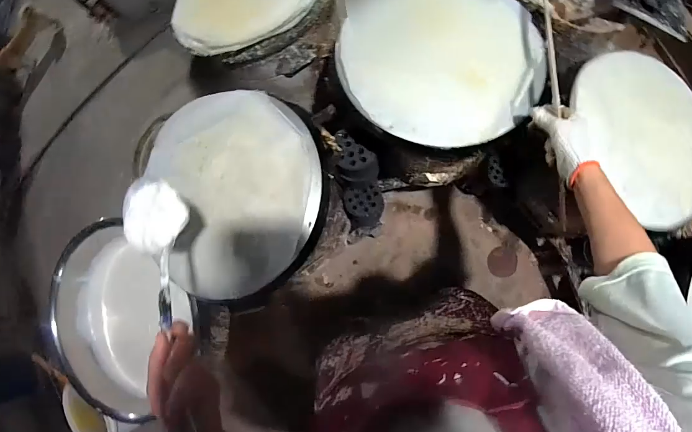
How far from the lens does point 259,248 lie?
65.2cm

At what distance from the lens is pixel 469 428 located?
0.228 m

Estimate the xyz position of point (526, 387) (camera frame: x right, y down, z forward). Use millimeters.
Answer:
(135, 131, 248)

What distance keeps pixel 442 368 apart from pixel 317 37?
843 mm

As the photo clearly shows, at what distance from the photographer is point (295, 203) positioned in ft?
2.118

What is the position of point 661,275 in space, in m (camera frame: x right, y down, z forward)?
(0.333, 0.057, 0.303)

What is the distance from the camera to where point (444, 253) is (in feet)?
4.498

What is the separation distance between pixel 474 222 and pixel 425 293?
1.061 ft

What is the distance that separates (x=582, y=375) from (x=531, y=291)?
4.162 ft

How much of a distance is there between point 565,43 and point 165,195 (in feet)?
2.971

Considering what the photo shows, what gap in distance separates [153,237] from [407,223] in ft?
3.408

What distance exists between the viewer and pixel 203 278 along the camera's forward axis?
2.196ft

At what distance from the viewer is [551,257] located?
1.207 metres

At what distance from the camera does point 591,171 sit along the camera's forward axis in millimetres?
432

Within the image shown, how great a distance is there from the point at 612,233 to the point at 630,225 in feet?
0.087

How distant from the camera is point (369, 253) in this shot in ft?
4.439

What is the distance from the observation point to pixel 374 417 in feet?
0.955

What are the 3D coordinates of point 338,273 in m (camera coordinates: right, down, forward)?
(-0.030, 0.211, 1.403)
